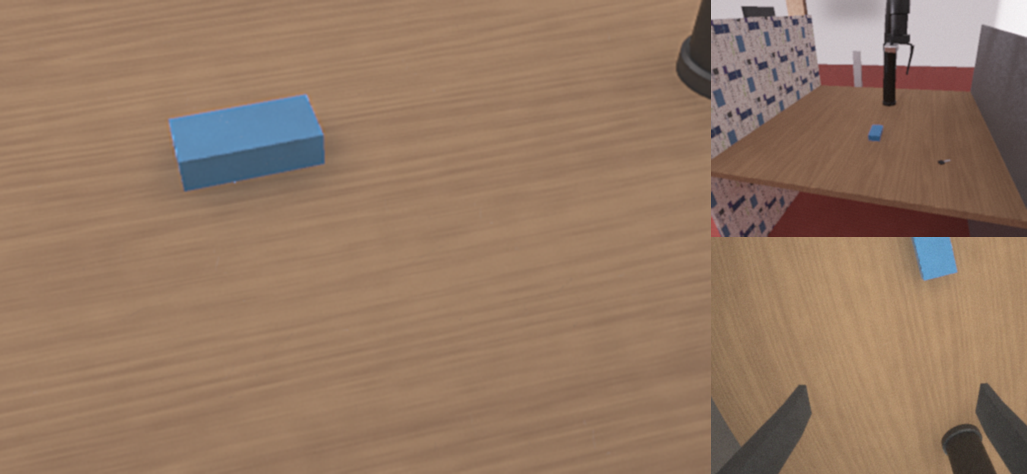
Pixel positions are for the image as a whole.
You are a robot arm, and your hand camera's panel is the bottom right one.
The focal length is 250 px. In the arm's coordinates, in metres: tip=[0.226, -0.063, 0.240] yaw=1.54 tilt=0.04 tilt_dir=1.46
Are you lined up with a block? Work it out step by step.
Block: pixel (931, 240)
Going straight down, the gripper lands at: (885, 294)
Gap right in the picture ≈ 0.066 m
Gap up in the picture ≈ 0.084 m
Picture right, in the arm's axes = (cos(yaw), sin(yaw)) = (cos(1.54), sin(1.54)) = (0.031, 1.000)
Picture up, in the arm's axes = (-sin(yaw), cos(yaw)) = (-1.000, 0.031)
Move = gap right × picture right + gap up × picture up = 0.066 × (0.031, 1.000) + 0.084 × (-1.000, 0.031) = (-0.082, 0.069) m
Target = tip + move = (0.226, -0.063) + (-0.082, 0.069) = (0.144, 0.006) m
Length of the move = √((-0.082)² + 0.069²) = 0.107 m
Lined up (within 0.02 m)? 0.107 ≥ 0.02, so no
